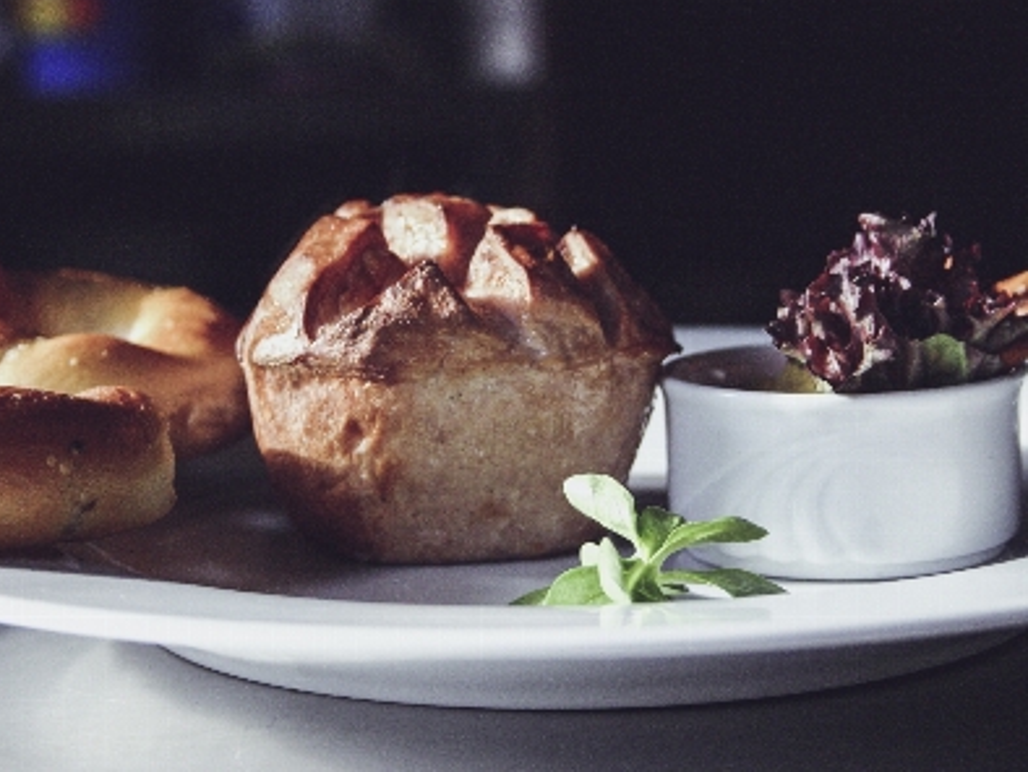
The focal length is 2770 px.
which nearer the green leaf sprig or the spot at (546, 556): The green leaf sprig.
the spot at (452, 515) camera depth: 589 millimetres.
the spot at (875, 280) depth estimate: 567 millimetres.
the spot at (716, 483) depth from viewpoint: 584 millimetres.
